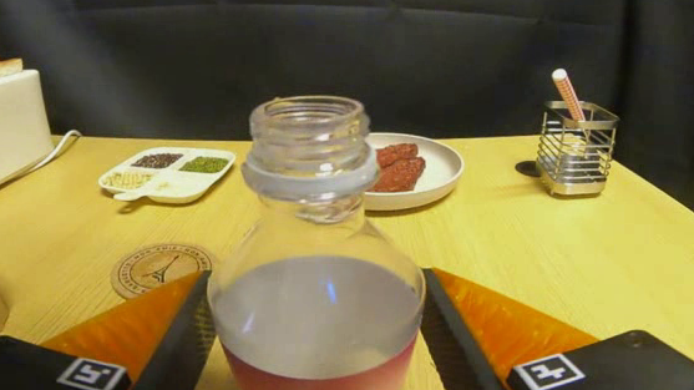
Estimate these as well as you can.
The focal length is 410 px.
I want to know how far the round coaster at column 156, row 268 is from the camera. [mm] -> 292
How far is the point at column 114, row 19 beyond the wooden table at column 639, row 269 as seen from the camera? [mm] -> 325
Quick one: depth of the white divided tray at column 168, row 172? [mm] -> 458
Distance of the point at column 577, row 244 from the lens? [mm] -> 340
Estimate the distance between the camera and the point at column 218, row 80. [mm] -> 682
Work out which of the point at column 340, row 366 and the point at column 436, row 300 is closer to the camera. -> point at column 340, row 366
